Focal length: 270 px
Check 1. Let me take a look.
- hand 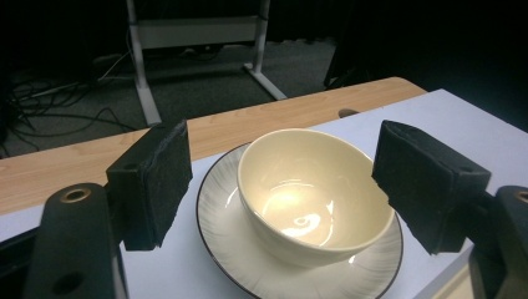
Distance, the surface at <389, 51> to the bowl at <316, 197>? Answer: 1.061 m.
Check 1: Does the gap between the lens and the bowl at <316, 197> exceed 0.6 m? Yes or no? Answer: No.
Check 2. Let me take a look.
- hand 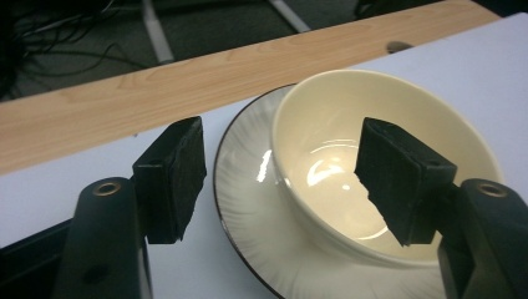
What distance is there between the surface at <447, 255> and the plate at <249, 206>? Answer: 0.127 m.
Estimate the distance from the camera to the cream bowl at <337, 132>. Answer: 0.205 m.
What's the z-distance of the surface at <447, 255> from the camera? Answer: 0.069 m.
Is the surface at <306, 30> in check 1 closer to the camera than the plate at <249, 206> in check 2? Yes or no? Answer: No.
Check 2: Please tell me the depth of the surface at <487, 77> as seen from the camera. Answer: 0.316 m.
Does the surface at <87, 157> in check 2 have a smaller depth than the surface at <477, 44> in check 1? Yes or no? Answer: Yes.
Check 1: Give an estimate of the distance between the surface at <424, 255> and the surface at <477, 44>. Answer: 0.800 m.
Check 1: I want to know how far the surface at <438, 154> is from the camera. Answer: 0.084 m.
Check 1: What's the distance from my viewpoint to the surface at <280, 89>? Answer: 1.770 m.
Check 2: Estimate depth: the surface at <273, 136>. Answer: 0.139 m.
